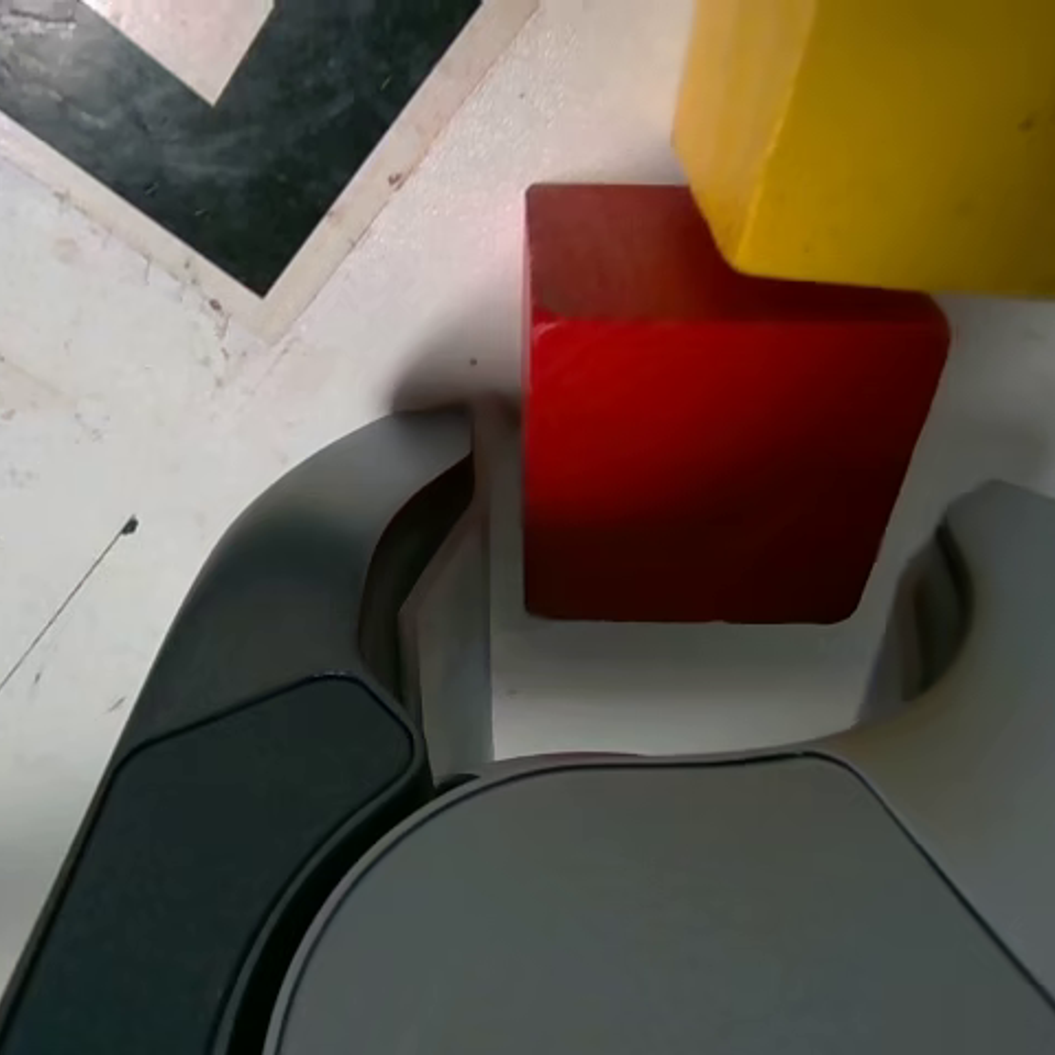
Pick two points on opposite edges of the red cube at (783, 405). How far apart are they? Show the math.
Physical span ≈ 4.2 cm
Endpoints: (523, 402), (928, 407)
Span in pixels = sqrt((928 - 523)^2 + (407 - 402)^2) = 405 px
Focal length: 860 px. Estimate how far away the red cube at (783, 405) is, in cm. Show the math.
Depth = focal length * physical span / span in pixels = 860 * 4.2 / 405 = 8.9 cm
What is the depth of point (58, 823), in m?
0.217
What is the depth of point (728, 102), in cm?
8.3
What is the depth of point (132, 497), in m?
0.147
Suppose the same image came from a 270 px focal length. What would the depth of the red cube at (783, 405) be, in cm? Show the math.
Depth = focal length * physical span / span in pixels = 270 * 4.2 / 405 = 2.8 cm
